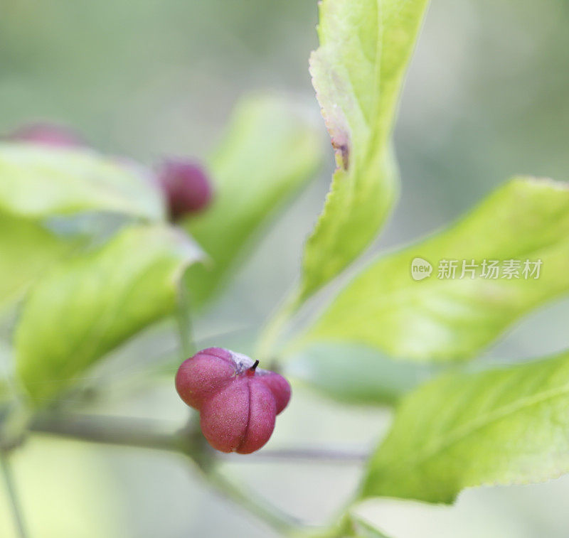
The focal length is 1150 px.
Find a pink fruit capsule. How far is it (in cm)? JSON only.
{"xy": [232, 399], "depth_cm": 11.1}
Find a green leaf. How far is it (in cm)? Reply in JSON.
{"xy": [251, 183], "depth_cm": 17.2}
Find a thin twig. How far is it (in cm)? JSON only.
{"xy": [107, 430], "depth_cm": 14.9}
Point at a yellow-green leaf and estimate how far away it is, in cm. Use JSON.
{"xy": [97, 305], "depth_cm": 13.5}
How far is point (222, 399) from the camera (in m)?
0.111
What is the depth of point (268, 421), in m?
0.111
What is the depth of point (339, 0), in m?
0.117
